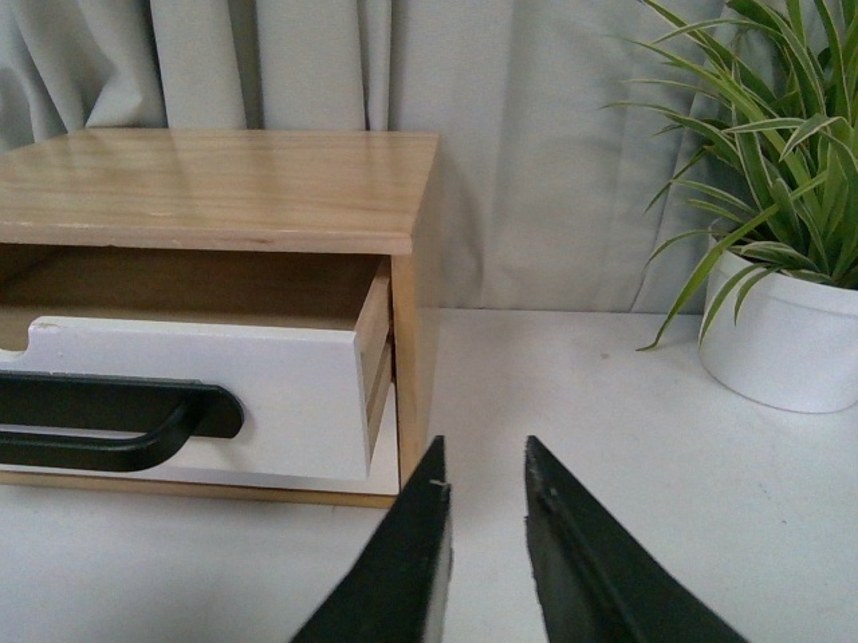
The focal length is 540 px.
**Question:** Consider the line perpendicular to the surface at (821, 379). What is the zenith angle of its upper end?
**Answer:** Approx. 85°

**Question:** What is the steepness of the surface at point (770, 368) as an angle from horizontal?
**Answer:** Approx. 84°

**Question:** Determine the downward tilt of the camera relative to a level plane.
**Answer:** Approx. 31°

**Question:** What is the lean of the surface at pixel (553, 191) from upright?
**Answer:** Approx. 0°

